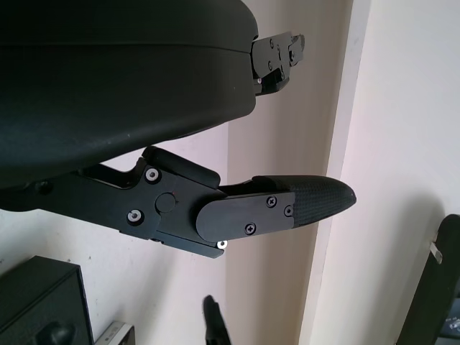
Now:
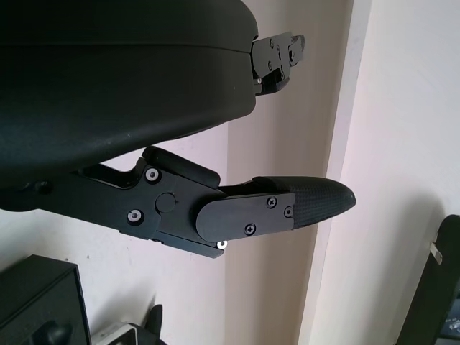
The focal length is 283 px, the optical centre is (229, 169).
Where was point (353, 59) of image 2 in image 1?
[353, 58]
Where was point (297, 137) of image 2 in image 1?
[297, 137]
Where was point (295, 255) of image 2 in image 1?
[294, 255]
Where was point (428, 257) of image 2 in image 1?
[428, 257]
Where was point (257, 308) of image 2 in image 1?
[257, 309]
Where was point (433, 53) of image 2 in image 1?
[433, 53]
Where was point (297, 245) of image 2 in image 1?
[297, 245]
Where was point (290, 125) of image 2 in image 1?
[289, 125]
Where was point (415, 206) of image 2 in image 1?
[414, 206]
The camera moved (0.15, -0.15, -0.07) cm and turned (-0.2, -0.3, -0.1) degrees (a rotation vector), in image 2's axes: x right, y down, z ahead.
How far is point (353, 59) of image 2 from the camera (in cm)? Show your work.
Same point in image 1: (353, 58)
Lens distortion: small
With the camera's turn undone = (353, 58) rotated by (0.2, 0.3, 0.1) degrees = (355, 57)
Parallax in x = 355 - 353 = 2 px, too small to triangulate
Depth: about 31.6 cm
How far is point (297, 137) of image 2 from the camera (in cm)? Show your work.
Same point in image 1: (297, 137)
Lens distortion: small
With the camera's turn undone = (297, 137) rotated by (0.2, 0.3, 0.1) degrees = (299, 136)
Parallax in x = 299 - 297 = 2 px, too small to triangulate
Depth: about 41.1 cm
